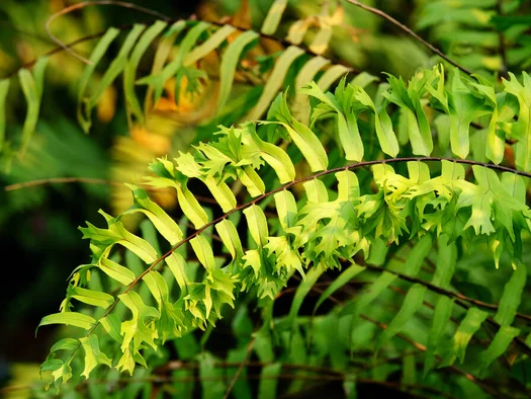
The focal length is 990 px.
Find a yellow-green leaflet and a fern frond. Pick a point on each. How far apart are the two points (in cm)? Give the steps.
Yellow-green leaflet: pixel (89, 73), depth: about 68.1 cm
Fern frond: pixel (313, 226), depth: about 47.9 cm
Gap in the image plane: about 17.3 cm
Depth gap = 68.1 - 47.9 = 20.2 cm
Straight-line distance = sqrt(gap in the image plane^2 + depth gap^2) = sqrt(17.3^2 + 20.2^2) = 26.6 cm
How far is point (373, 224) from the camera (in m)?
0.482
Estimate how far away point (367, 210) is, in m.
0.476
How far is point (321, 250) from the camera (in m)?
0.475
